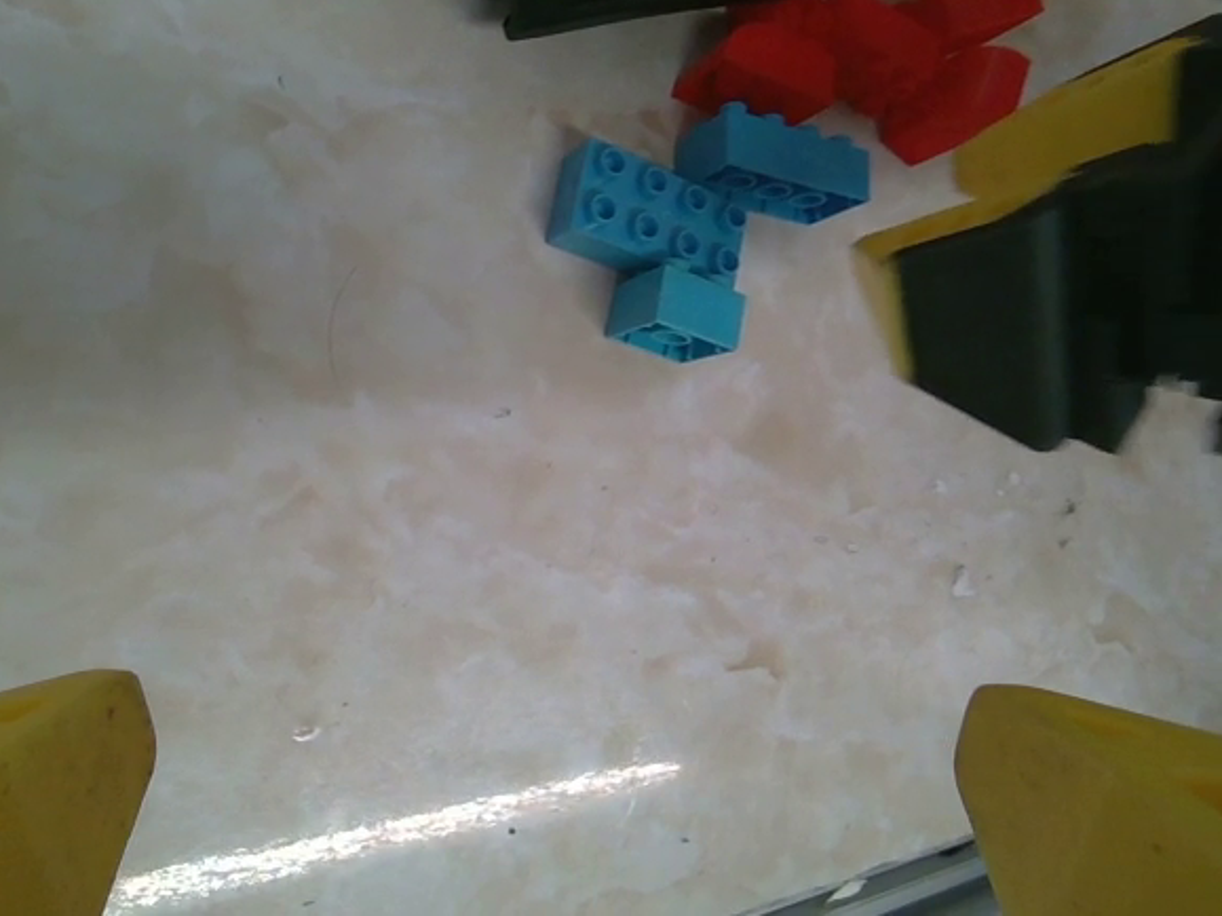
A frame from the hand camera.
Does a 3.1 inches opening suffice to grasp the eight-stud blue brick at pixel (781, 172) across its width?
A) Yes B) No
A)

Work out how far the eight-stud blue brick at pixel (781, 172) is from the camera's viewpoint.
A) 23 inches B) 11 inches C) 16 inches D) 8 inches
B)

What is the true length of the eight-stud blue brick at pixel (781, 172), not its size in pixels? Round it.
3 inches.

